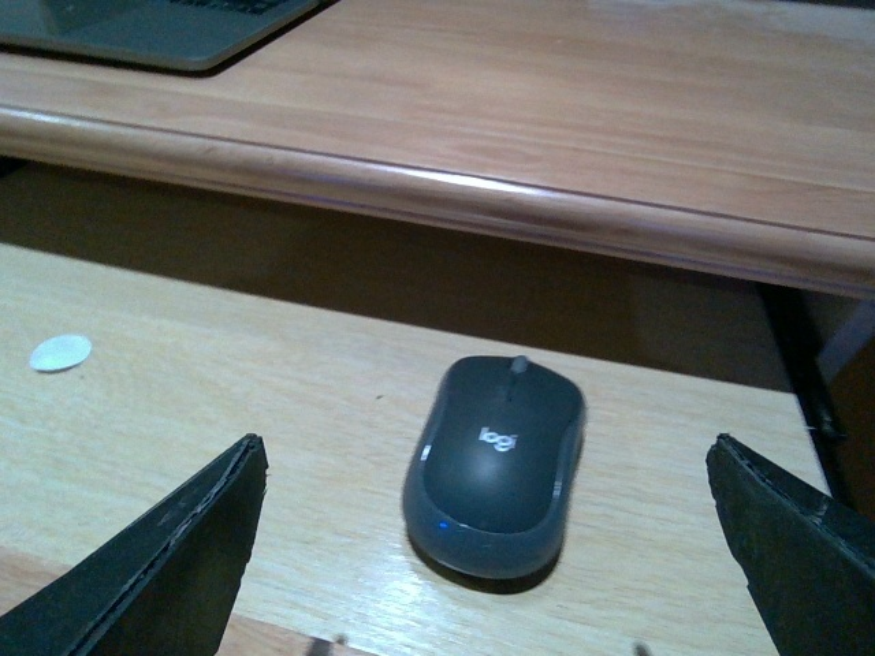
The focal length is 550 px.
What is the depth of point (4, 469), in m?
0.20
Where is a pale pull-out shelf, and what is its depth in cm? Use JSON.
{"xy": [301, 383], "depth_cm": 24.2}
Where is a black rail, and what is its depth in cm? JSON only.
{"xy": [800, 371], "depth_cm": 25.4}
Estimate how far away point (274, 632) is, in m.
0.15
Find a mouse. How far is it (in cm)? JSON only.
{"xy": [495, 463], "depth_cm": 18.0}
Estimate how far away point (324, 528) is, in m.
0.19
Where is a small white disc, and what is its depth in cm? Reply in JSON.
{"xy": [60, 351], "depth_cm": 24.9}
